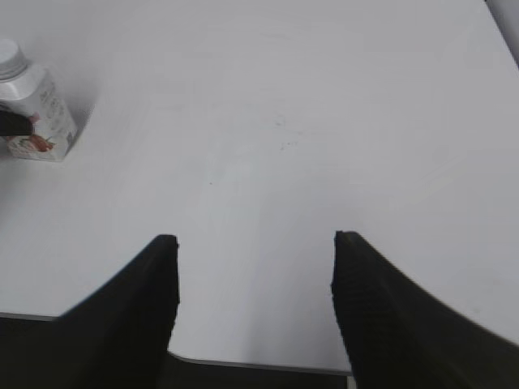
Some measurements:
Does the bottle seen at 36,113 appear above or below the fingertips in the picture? Above
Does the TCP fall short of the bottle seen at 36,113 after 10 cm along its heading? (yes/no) Yes
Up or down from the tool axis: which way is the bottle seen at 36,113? Down
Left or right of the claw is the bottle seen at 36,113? Left
